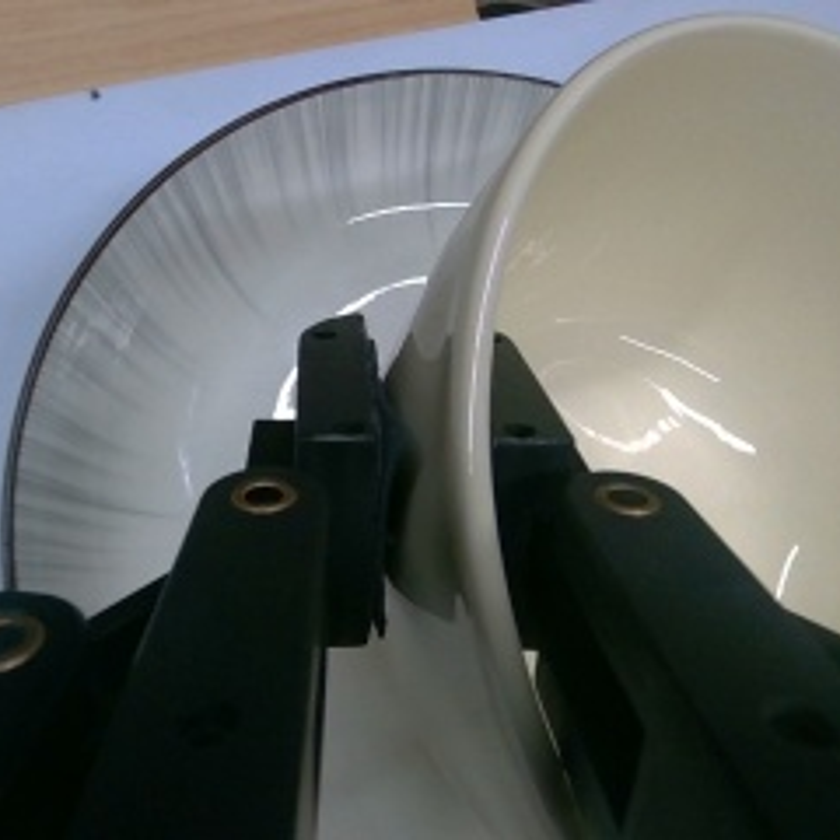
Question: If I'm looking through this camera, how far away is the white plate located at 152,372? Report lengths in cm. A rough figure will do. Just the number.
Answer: 14

